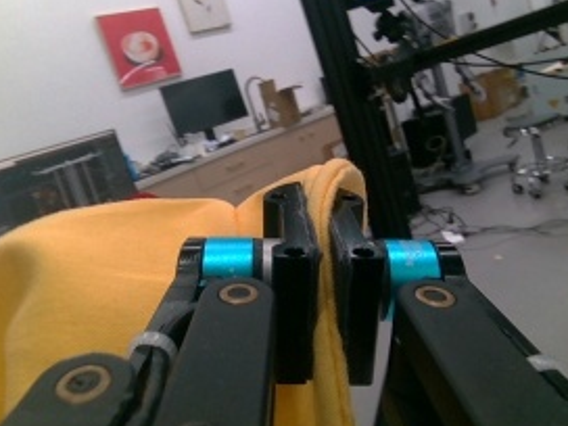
Depth comparison between point (19, 122) and point (268, 88): which is farther? Format: JSON
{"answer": "point (268, 88)"}

Compute the depth of point (218, 153) in camera coordinates. Measure in meters. Format: JSON
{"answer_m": 2.82}

is point (552, 209) nearer to camera compared to point (222, 86)
Format: JSON
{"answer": true}

Along the viewing direction, how far away is point (510, 147)? Measure in meters. Format: JSON
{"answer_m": 3.59}

Tell me how far it is between point (19, 122) and point (268, 88). Measure in meters. Format: JSON
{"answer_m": 1.59}

Distance of point (535, 255) from the lens? Measure in meters. Format: JSON
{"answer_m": 2.09}

